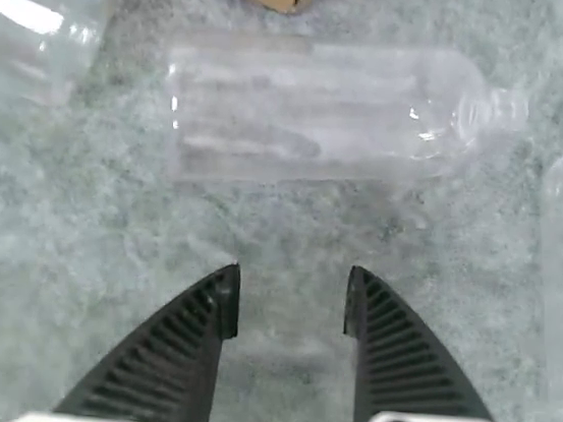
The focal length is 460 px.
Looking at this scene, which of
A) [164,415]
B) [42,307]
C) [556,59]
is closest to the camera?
[164,415]

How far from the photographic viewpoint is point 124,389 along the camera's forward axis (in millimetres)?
85

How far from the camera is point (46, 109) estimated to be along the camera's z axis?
0.462ft

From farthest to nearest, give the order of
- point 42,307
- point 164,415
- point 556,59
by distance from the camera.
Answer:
point 556,59 > point 42,307 > point 164,415

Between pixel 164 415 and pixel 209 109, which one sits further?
pixel 209 109

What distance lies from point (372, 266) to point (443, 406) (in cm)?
7.6

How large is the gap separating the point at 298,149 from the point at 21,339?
101mm

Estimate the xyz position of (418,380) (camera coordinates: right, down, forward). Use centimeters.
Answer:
(2.7, 3.3, 9.0)

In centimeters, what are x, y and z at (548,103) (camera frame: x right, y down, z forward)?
(10.9, -4.4, 18.6)

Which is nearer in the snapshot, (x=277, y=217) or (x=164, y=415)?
(x=164, y=415)

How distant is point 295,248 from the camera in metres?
0.153

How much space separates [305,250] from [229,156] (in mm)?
40

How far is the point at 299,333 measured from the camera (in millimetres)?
149

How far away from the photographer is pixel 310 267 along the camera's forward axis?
15.3cm

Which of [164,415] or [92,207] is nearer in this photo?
[164,415]

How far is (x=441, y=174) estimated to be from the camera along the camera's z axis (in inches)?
6.67

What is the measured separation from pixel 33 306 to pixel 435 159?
0.141m

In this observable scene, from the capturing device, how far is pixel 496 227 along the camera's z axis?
0.565 ft

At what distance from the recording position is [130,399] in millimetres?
84

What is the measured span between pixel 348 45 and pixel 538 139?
0.280 feet

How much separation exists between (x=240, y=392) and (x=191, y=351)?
52mm

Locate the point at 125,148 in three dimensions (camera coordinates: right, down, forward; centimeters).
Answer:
(-4.9, -1.9, 14.5)

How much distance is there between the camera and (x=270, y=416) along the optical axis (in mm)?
143
